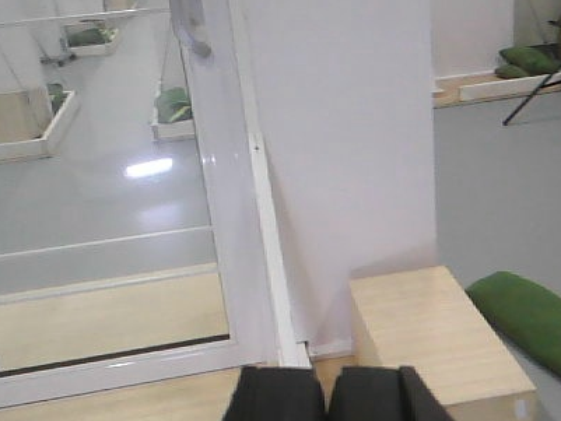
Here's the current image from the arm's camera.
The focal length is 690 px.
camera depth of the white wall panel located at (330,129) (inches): 59.5
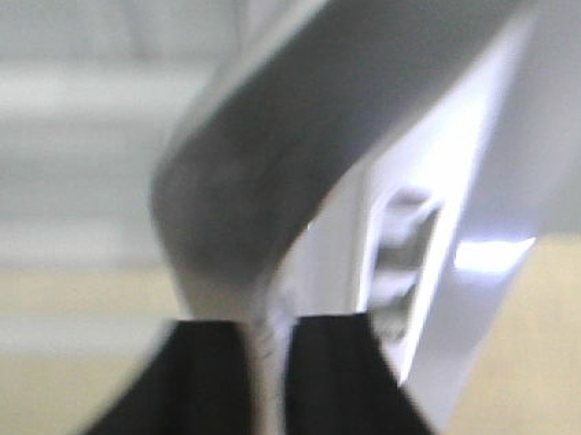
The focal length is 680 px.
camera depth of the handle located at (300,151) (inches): 4.3
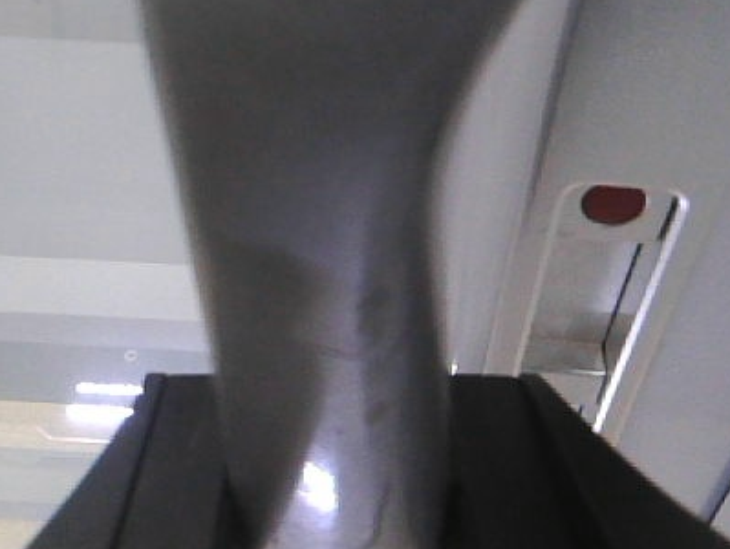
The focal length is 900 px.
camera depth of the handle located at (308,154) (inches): 2.3
